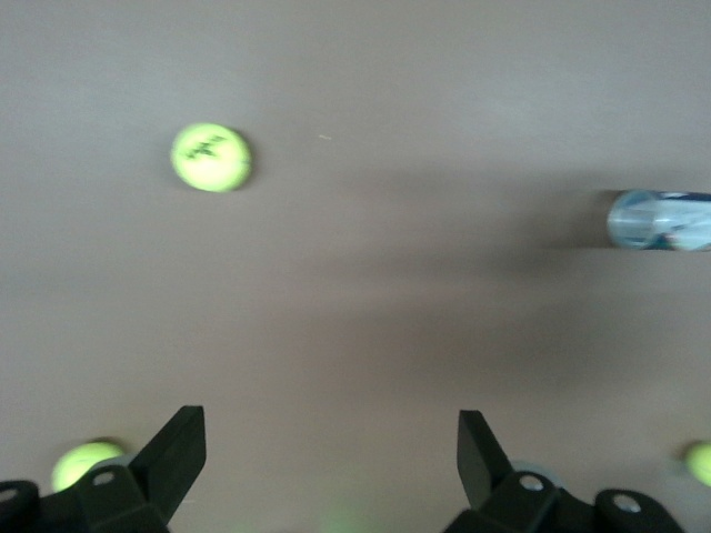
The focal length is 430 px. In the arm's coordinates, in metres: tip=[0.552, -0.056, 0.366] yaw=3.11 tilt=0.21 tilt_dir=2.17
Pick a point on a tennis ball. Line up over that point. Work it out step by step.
Tennis ball: at (211, 158)
Spot straight below the gripper: (312, 246)
Error right in the image ≈ -0.096 m
Error up in the image ≈ 0.106 m
Image right, in the arm's axes = (cos(yaw), sin(yaw)) = (cos(3.11), sin(3.11)) = (-1.000, 0.032)
Image up, in the arm's axes = (-sin(yaw), cos(yaw)) = (-0.032, -1.000)
Move = error right × image right + error up × image up = -0.096 × (-1.000, 0.032) + 0.106 × (-0.032, -1.000) = (0.093, -0.109) m
Target = tip + move = (0.552, -0.056) + (0.093, -0.109) = (0.645, -0.165) m
Distance to move = √(0.093² + (-0.109)²) = 0.143 m
Lined up before moving (within 0.02 m)? 0.143 ≥ 0.02, so no
